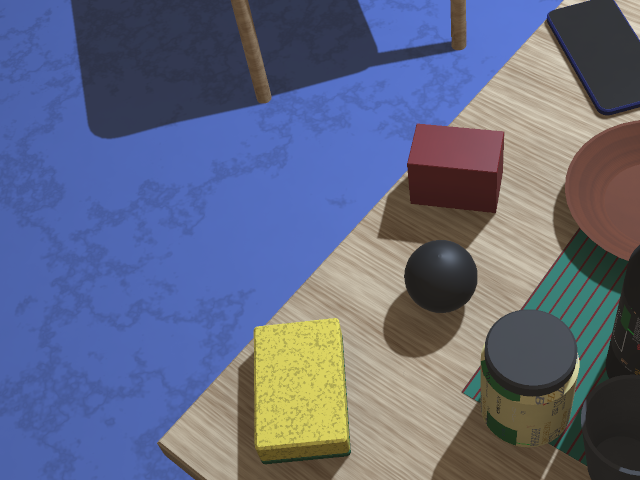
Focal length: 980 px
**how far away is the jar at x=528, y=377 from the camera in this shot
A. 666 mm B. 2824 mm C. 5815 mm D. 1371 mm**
A

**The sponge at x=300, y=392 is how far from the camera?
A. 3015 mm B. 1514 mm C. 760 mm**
C

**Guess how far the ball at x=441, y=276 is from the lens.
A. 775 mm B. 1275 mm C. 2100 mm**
A

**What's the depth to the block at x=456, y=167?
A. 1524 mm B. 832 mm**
B

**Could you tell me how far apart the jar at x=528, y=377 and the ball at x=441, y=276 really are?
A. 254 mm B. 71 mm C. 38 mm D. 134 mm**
D

